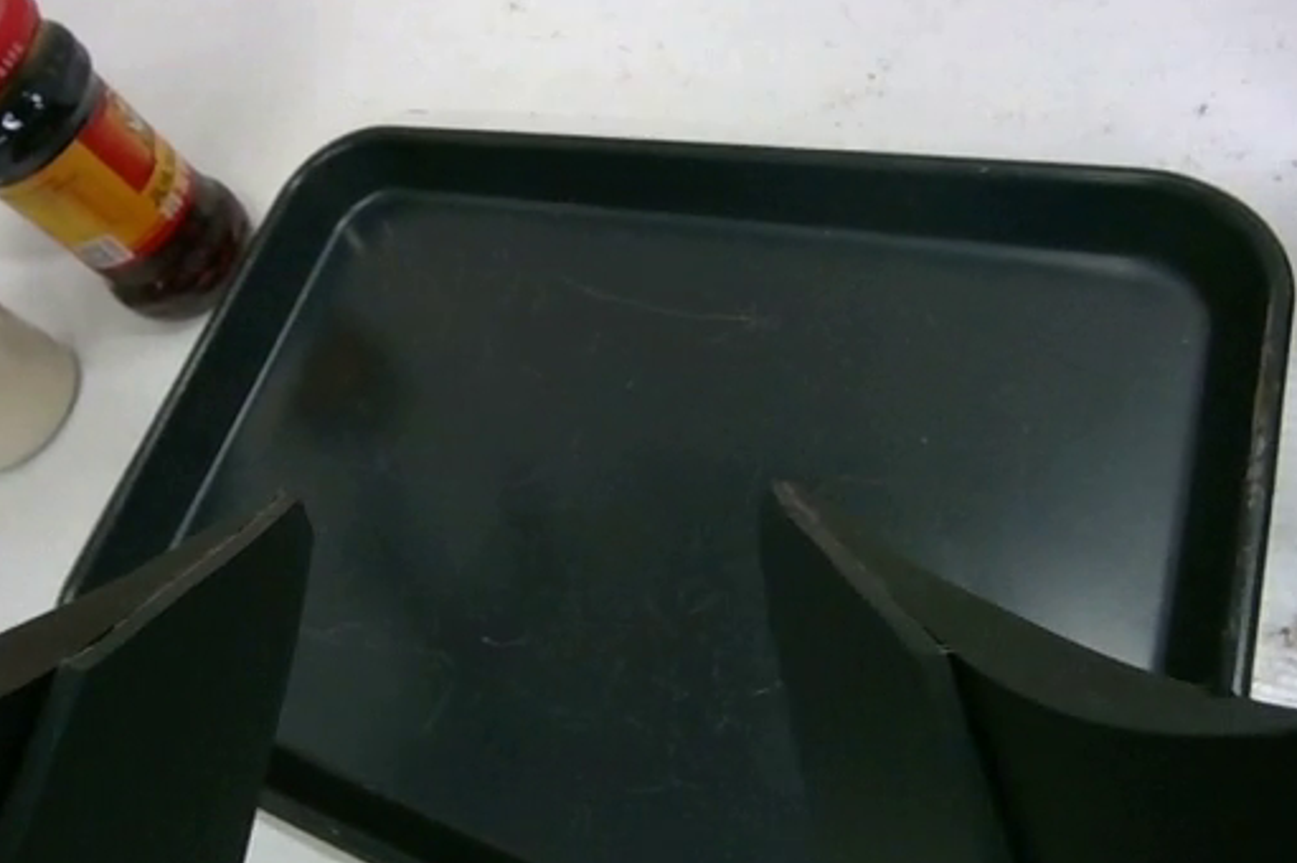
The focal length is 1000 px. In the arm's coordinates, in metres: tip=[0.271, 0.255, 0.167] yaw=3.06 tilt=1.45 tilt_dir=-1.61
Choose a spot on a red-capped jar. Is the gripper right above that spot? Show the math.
Red-capped jar: pixel (6, 105)
Spot straight below the gripper: (756, 732)
Offset right in the image ≈ -0.196 m
Offset up in the image ≈ 0.189 m
Image right, in the arm's axes = (cos(yaw), sin(yaw)) = (cos(3.06), sin(3.06)) = (-0.997, 0.082)
Image up, in the arm's axes = (-sin(yaw), cos(yaw)) = (-0.082, -0.997)
Move = offset right × image right + offset up × image up = -0.196 × (-0.997, 0.082) + 0.189 × (-0.082, -0.997) = (0.180, -0.205) m
New position = tip + move = (0.271, 0.255) + (0.180, -0.205) = (0.451, 0.050) m
Distance to move = √(0.180² + (-0.205)²) = 0.273 m
Lined up (within 0.02 m)? 0.273 ≥ 0.02, so no
